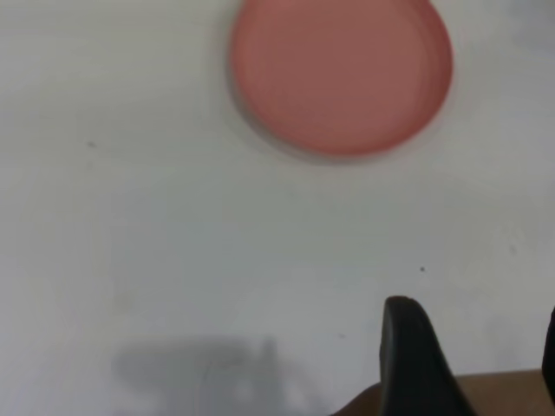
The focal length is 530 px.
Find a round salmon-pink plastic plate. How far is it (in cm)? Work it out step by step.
Pixel: (340, 73)
Edges: (231, 78), (452, 78)
Apparent size = 452 - 231 = 221 px
Real size ~ 20.3 cm
Distance from the camera = focal length * real size / apparent size = 530 * 20.3 / 221 = 48.7 cm
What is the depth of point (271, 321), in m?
0.435
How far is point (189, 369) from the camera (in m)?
0.420
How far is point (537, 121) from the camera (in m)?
0.499
